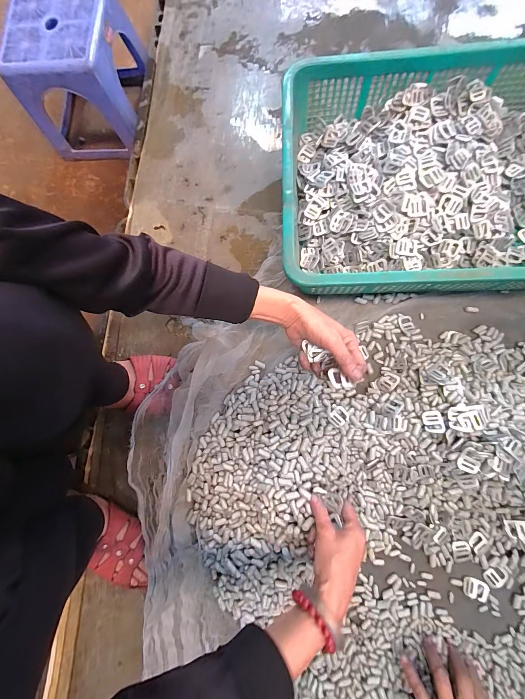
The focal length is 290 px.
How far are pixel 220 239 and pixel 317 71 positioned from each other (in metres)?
0.305

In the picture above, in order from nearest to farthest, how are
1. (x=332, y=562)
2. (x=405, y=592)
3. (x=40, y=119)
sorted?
(x=332, y=562) → (x=405, y=592) → (x=40, y=119)

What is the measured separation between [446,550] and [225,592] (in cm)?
35.1

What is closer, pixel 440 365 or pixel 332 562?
pixel 332 562

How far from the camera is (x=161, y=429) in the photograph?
0.460 metres

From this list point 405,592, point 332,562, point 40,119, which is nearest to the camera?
point 332,562

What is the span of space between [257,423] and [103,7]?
0.889 meters

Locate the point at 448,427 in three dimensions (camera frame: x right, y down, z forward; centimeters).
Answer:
(26.2, 11.1, 40.9)

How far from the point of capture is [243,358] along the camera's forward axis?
517 millimetres

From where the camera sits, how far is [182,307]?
355mm

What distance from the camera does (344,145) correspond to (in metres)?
0.512

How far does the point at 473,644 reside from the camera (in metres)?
0.430

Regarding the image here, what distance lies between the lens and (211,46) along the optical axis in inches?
24.90

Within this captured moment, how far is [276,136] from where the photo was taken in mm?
595

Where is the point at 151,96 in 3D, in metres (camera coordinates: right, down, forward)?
(-0.239, -0.546, 0.626)

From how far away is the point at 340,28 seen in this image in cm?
62.9

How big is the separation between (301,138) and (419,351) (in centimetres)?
45.6

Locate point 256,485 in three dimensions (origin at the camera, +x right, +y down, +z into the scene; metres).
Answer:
(-0.009, 0.204, 0.436)

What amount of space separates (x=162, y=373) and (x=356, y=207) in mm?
425

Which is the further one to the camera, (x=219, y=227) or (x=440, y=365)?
(x=219, y=227)

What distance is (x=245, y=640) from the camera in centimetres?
29.1

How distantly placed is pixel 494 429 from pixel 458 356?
120 millimetres

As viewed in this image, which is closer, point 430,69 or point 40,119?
point 430,69
